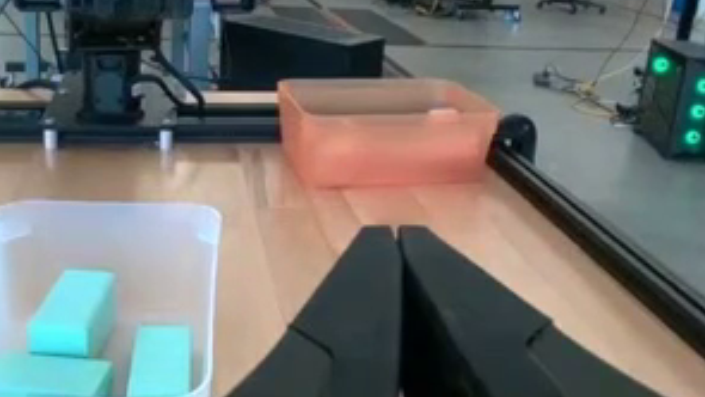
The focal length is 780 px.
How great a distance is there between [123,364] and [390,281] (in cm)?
38.0

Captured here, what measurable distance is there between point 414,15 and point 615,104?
1680mm

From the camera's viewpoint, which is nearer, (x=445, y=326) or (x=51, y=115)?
(x=445, y=326)

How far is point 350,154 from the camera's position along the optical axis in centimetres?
68.4

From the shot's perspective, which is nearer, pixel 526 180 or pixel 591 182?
pixel 526 180

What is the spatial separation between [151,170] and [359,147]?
19.0 cm

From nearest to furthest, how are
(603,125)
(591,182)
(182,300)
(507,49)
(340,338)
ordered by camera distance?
(340,338) < (182,300) < (591,182) < (603,125) < (507,49)

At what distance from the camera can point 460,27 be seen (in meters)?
5.096

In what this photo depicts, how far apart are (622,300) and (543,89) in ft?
13.291

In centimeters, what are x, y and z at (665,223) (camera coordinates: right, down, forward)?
(111.6, 8.6, 280.9)

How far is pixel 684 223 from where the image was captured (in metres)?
2.821

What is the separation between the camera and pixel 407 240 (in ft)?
0.325

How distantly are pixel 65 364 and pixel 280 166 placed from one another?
0.364 m

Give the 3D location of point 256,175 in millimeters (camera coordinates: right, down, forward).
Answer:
(-88, -21, 706)

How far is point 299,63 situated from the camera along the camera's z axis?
266.0cm

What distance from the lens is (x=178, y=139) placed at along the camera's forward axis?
2.531 ft

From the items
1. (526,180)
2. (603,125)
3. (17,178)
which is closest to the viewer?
(17,178)

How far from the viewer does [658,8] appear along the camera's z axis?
540.5 cm

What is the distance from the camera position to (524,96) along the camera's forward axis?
13.853 ft

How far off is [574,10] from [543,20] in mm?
278

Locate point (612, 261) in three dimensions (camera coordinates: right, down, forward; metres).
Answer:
(0.189, 0.045, 0.575)

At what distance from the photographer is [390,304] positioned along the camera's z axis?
0.080m
